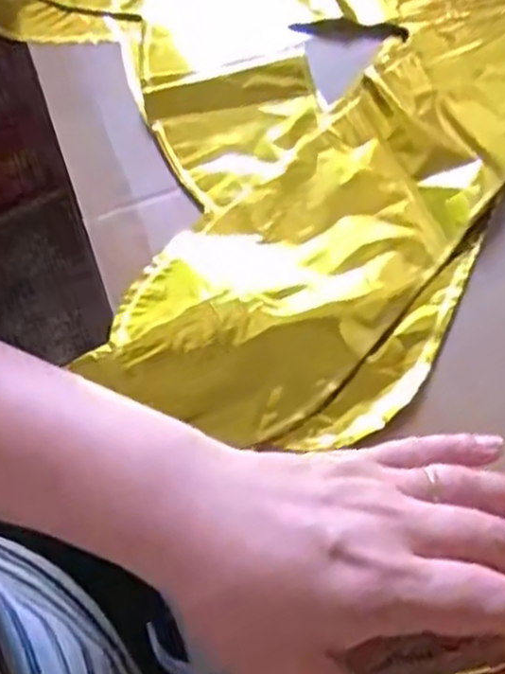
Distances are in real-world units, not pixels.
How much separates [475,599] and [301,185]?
0.699ft

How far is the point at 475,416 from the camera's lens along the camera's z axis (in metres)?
0.32

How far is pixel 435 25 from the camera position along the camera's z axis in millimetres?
423

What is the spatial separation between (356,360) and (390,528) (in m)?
0.09

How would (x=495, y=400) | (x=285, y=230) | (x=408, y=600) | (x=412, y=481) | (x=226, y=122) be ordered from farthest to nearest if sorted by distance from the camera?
(x=226, y=122) > (x=285, y=230) > (x=495, y=400) > (x=412, y=481) > (x=408, y=600)

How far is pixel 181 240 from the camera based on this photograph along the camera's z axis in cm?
36.1

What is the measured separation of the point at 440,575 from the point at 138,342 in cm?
16.1

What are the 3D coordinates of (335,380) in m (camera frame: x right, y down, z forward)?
(0.037, 0.019, 0.332)

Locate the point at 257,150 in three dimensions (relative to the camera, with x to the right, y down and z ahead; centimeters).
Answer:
(0.3, -10.0, 38.8)

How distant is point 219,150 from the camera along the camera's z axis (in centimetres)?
39.4

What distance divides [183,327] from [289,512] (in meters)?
0.11

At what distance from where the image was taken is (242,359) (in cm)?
33.6

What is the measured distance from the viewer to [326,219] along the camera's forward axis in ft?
1.20

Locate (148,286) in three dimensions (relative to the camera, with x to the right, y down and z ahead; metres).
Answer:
(-0.049, -0.024, 0.349)

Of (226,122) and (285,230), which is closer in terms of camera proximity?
(285,230)

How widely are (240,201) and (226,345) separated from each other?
0.09m

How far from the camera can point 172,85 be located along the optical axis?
41.4 centimetres

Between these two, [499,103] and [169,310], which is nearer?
[169,310]

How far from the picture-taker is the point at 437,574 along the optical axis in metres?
0.25

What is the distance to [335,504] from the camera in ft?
0.86

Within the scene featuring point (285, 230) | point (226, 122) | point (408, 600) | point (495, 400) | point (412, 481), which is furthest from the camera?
point (226, 122)

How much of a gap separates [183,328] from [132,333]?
23 mm

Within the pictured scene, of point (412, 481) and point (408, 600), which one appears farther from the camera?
point (412, 481)
